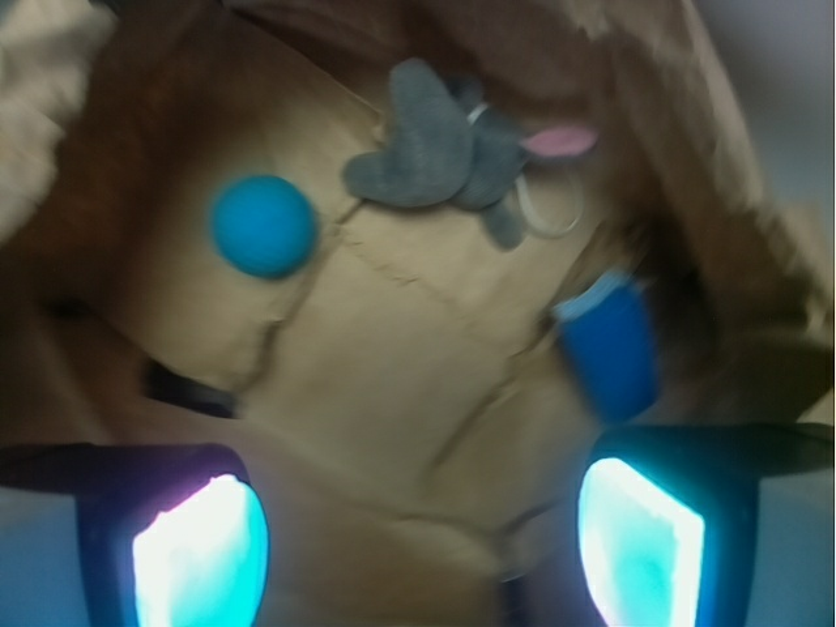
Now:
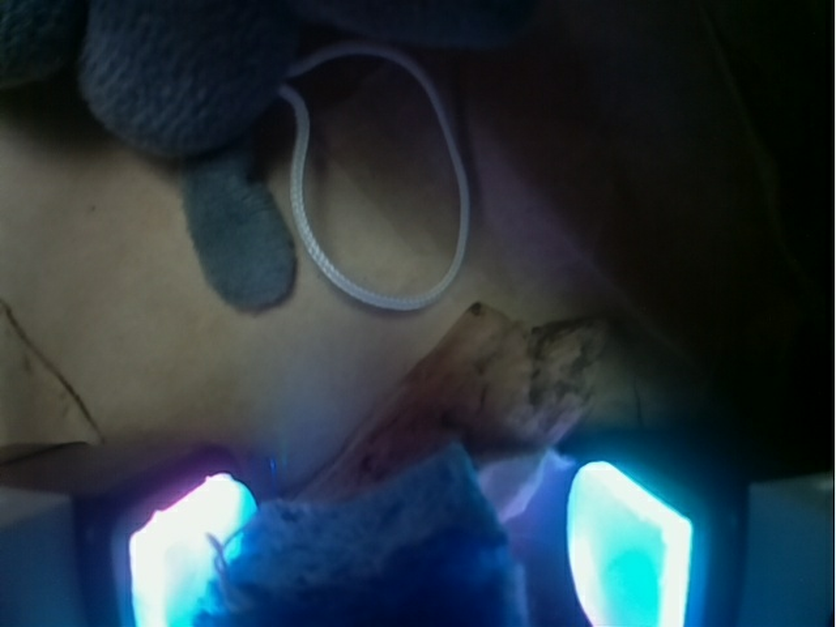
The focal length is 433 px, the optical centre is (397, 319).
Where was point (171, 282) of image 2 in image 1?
[478, 249]
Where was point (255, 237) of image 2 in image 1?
[508, 224]
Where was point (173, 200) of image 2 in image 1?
[470, 219]
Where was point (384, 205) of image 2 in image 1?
[548, 196]
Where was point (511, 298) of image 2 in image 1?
[605, 216]
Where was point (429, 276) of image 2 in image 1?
[571, 218]
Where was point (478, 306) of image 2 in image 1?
[593, 223]
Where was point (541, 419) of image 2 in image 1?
[629, 259]
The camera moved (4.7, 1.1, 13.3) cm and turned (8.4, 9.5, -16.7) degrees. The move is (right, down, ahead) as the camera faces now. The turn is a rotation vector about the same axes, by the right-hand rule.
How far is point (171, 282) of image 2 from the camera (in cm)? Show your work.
Same point in image 1: (478, 249)
Lens distortion: small
With the camera's turn undone = (478, 249) rotated by (-8.4, -9.5, 16.7) degrees = (413, 328)
Disparity in x = 413 - 171 = 242 px
Pixels from centre = 413 - 397 = 16 px
Depth = (focal length * move right - pixels from centre * move ahead) / disparity = (433 * 4.7 - 16 * 13.3) / 242 = (2035.1 - 212.8) / 242 = 1822.3 / 242 = 7.5 cm
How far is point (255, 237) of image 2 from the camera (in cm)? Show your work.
Same point in image 1: (508, 224)
Lens distortion: small
With the camera's turn undone = (508, 224) rotated by (-8.4, -9.5, 16.7) degrees = (446, 314)
Disparity in x = 446 - 255 = 191 px
Pixels from centre = 446 - 397 = 49 px
Depth = (focal length * move right - pixels from centre * move ahead) / disparity = (433 * 4.7 - 49 * 13.3) / 191 = (2035.1 - 651.7) / 191 = 1383.4 / 191 = 7.2 cm
